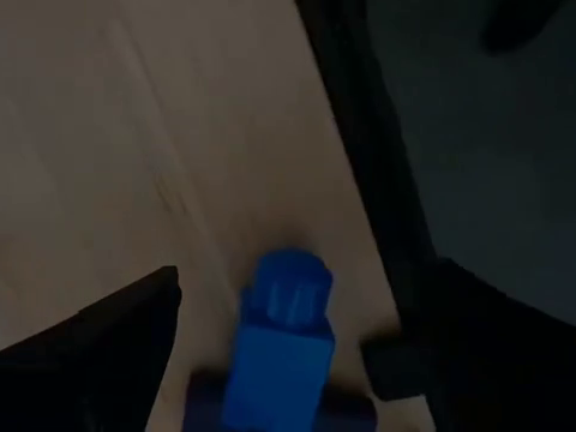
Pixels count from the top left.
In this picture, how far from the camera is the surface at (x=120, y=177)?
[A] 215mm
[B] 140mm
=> B
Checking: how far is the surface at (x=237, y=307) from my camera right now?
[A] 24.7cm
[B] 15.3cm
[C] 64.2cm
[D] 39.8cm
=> B
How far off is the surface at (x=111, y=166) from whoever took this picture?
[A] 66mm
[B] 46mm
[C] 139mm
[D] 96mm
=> C
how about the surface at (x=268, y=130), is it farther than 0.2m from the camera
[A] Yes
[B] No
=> B
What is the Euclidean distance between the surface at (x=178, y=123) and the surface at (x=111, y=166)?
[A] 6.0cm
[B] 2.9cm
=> B
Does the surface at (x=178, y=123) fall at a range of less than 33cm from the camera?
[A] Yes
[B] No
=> A
